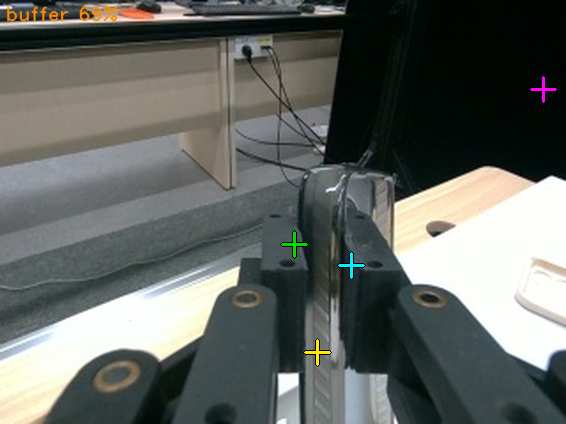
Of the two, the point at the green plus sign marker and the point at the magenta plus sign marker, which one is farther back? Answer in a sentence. Of the two, the point at the green plus sign marker and the point at the magenta plus sign marker, the farther is the point at the magenta plus sign marker.
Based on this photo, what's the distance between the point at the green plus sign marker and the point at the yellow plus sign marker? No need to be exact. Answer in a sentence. As the crow flies, the point at the green plus sign marker to the point at the yellow plus sign marker is 3cm.
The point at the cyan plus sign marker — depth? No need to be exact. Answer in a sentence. The point at the cyan plus sign marker is at a depth of 8cm.
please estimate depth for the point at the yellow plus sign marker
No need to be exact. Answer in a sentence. From where the picture was taken, the point at the yellow plus sign marker is about 9cm away.
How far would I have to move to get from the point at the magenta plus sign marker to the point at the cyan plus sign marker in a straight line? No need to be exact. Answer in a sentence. A straight line from the point at the magenta plus sign marker to the point at the cyan plus sign marker would be 119cm long.
